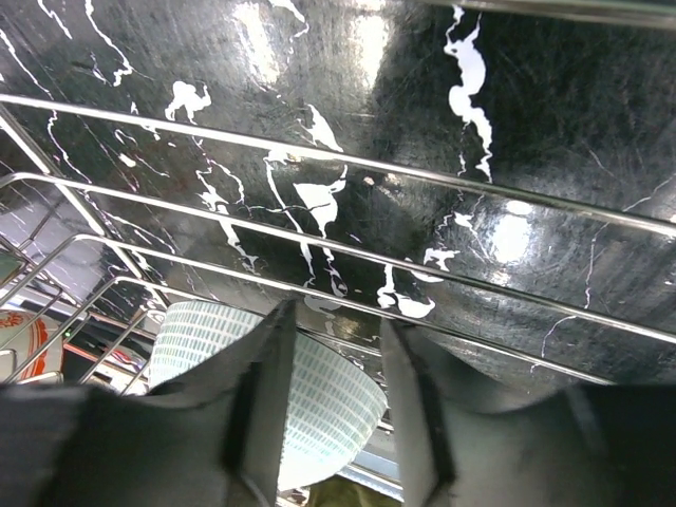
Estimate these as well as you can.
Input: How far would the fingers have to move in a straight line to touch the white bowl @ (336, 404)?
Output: 1.7 in.
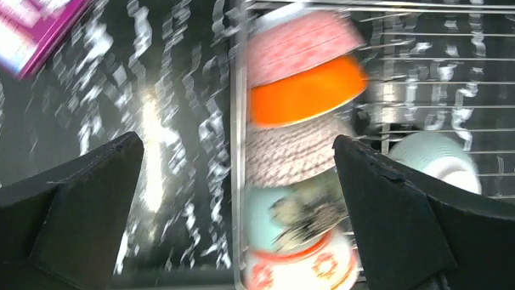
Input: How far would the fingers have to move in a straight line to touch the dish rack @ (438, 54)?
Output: 15.2 in.
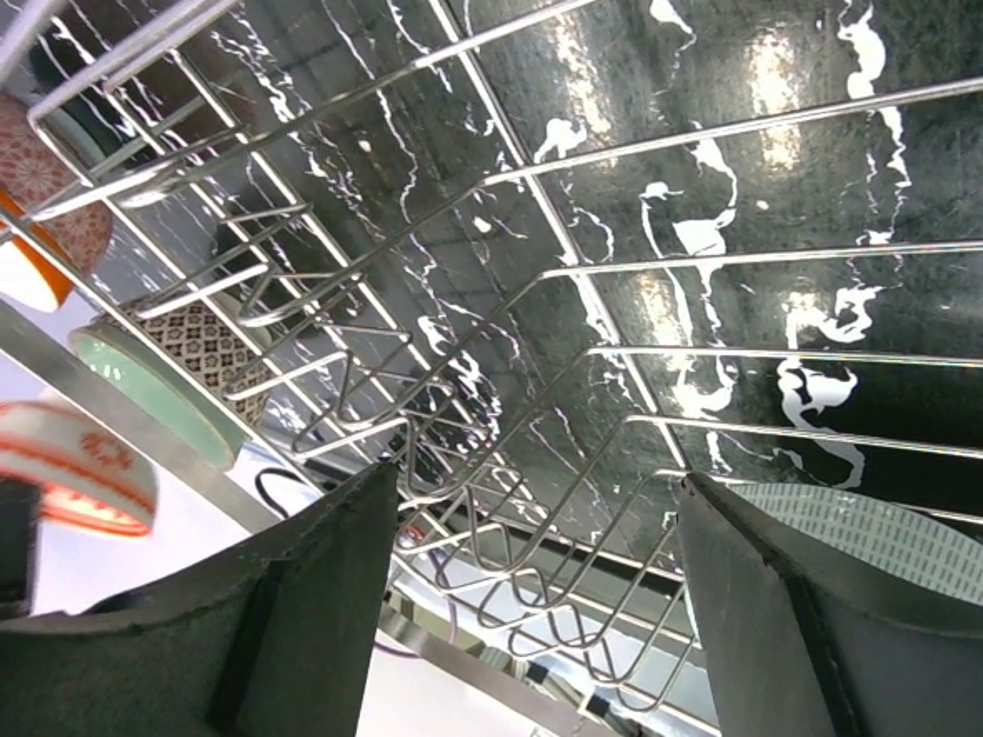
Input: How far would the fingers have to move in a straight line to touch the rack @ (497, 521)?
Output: 13.3 in.
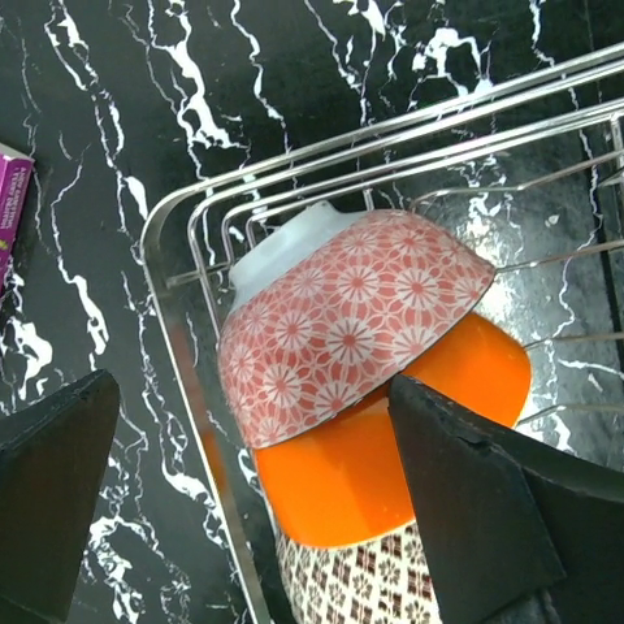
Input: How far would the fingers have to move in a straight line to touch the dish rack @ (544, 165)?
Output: 7.7 in.
